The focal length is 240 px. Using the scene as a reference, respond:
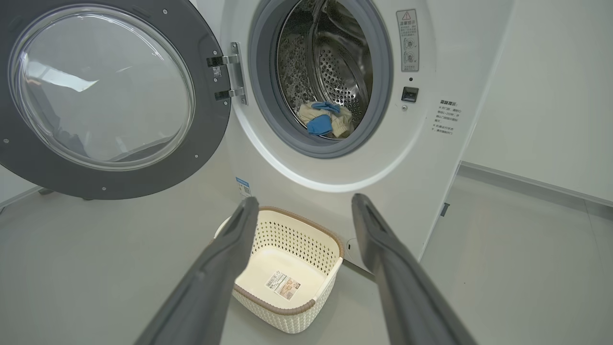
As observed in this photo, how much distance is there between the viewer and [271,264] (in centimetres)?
66.1

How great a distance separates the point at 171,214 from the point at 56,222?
1.431ft

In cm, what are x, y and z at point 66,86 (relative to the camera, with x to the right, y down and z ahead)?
(-39.4, -14.1, 38.1)

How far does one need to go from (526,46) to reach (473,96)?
68.4 centimetres

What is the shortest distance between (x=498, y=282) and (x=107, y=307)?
0.989 meters

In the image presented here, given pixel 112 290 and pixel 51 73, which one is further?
pixel 112 290

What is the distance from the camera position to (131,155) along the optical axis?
0.489 metres

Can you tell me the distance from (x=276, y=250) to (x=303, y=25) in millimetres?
667

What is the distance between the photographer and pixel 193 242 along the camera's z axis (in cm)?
75.2

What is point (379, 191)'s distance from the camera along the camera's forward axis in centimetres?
46.0

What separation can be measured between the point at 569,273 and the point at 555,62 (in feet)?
2.007

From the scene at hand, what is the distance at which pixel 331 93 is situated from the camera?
75.6cm

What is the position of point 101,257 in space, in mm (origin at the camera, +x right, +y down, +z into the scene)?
(-619, 262, 712)

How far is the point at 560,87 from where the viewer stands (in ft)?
2.314

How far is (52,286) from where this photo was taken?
24.68 inches

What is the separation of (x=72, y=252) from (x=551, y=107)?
1593mm

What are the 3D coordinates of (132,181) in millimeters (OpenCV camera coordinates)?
(-379, 24, 520)

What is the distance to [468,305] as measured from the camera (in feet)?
1.812

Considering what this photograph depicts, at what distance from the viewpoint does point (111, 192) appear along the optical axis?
50.6cm

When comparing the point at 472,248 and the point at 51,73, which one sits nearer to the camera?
the point at 51,73

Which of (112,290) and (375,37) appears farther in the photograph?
(112,290)
